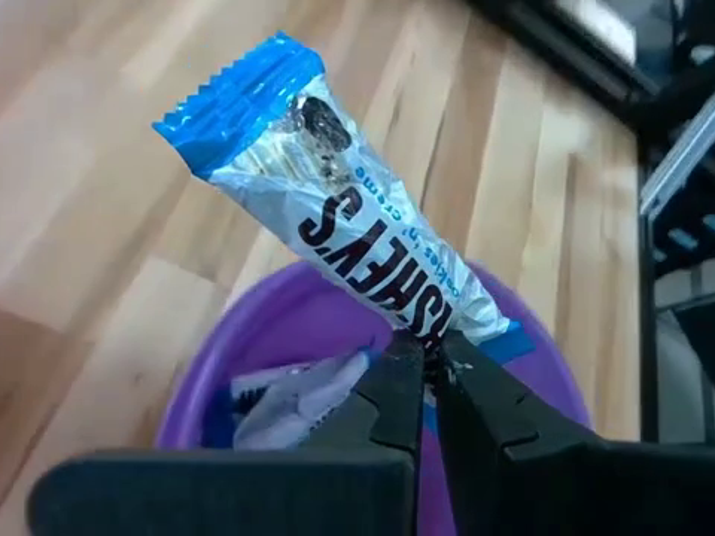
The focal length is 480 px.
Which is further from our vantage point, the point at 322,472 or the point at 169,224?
the point at 169,224

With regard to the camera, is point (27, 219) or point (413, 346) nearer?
point (413, 346)

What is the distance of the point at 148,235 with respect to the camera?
24.7 centimetres

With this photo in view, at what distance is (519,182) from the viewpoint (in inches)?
15.21

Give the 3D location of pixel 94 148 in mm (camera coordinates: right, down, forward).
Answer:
(-133, -61, 251)

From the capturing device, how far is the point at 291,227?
92 mm

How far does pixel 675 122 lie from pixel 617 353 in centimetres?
26.2

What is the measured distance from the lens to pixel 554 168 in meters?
0.413

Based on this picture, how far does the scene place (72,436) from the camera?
0.673ft

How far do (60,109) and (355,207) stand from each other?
0.226 metres

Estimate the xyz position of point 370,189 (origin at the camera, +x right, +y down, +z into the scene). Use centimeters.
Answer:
(0.3, -1.5, 9.5)

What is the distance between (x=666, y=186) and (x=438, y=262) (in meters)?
0.450

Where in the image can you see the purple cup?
[277, 343]

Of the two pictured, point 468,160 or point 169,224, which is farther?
point 468,160

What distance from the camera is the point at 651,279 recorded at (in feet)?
1.384

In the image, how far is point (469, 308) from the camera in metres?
0.112

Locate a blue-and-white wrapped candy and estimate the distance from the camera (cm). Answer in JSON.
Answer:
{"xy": [337, 209], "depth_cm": 9.2}

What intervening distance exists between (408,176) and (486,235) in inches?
2.84

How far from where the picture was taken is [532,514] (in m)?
0.050
